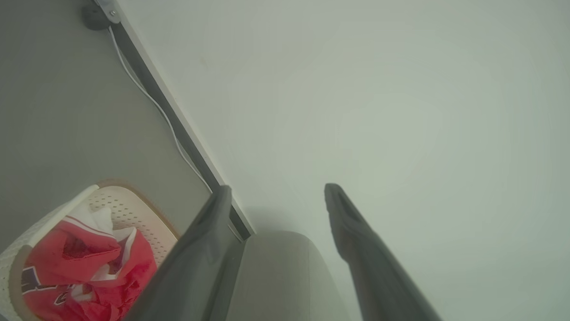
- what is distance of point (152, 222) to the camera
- Maybe 462 mm.
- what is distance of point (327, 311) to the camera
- Maybe 622 mm.
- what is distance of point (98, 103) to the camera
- Maybe 567 mm.
